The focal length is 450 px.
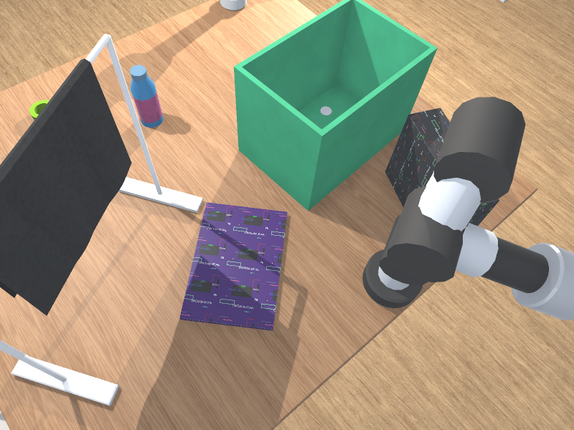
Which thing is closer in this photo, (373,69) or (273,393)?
(273,393)

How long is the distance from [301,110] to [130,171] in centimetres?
38.4

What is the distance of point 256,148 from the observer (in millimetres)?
873

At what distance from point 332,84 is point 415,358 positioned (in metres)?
0.964

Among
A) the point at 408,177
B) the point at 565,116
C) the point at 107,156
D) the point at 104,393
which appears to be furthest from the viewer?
the point at 565,116

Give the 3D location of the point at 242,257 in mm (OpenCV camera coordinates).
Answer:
(-78, 76, 806)

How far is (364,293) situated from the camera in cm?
79.5

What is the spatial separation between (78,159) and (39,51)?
1956 mm

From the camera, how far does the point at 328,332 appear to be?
75.6 cm

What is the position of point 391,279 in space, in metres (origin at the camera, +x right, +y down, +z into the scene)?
(0.169, 0.104, 0.737)

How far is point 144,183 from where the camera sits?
34.28 inches

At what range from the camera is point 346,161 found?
2.772 feet

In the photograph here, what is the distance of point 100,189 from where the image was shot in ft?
2.047

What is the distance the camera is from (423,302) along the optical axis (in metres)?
1.609

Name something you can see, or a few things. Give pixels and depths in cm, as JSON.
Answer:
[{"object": "bottle", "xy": [146, 97], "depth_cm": 88.4}, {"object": "book", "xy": [236, 267], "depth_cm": 79.6}]

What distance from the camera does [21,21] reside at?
2237 millimetres

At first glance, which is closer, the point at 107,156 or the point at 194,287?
the point at 107,156

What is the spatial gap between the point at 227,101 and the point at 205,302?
18.40 inches
